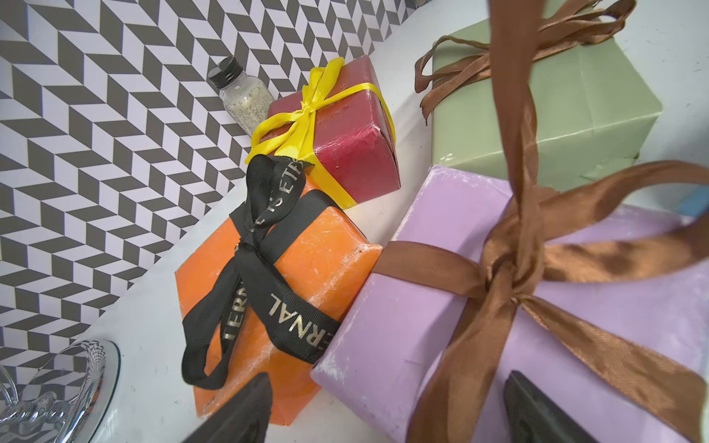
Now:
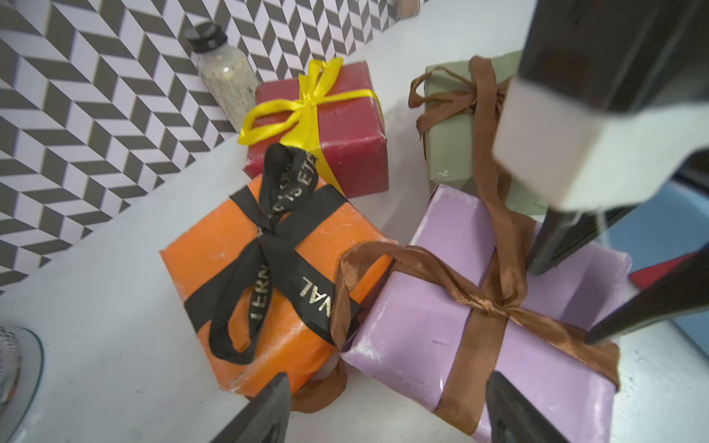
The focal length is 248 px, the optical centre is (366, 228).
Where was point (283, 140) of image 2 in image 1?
[278, 152]
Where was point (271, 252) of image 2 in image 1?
[243, 268]
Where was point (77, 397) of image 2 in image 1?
[137, 403]
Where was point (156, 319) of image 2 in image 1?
hidden
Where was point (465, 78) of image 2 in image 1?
[475, 41]
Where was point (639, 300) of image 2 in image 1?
moved
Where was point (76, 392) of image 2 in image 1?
[136, 398]
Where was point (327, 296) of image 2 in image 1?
[298, 314]
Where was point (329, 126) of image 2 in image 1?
[325, 129]
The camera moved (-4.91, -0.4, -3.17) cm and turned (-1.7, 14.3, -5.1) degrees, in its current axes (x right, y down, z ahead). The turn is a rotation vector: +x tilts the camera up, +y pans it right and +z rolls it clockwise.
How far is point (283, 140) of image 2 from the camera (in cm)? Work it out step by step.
Same point in image 1: (278, 152)
Lens distortion: small
Corrected for the turn = (278, 152) rotated by (1.7, -14.3, 5.1) degrees = (207, 122)
Parallax in x = 207 − 283 = -76 px
Pixels from centre = 207 − 366 = -159 px
Depth = (focal length × move right − pixels from centre × move ahead) ÷ parallax = (248 × (-4.91) − (-159) × (-3.17)) ÷ (-76) = (-1217.68 − 504.03) ÷ (-76) = -1721.71 ÷ (-76) = 22.7 cm
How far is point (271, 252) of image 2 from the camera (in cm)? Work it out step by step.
Same point in image 1: (243, 268)
Lens distortion: small
Corrected for the turn = (243, 268) rotated by (1.7, -14.3, 5.1) degrees = (150, 251)
Parallax in x = 150 − 271 = -121 px
Pixels from centre = 150 − 366 = -216 px
Depth = (focal length × move right − pixels from centre × move ahead) ÷ parallax = (248 × (-4.91) − (-216) × (-3.17)) ÷ (-121) = (-1217.68 − 684.72) ÷ (-121) = -1902.4 ÷ (-121) = 15.7 cm
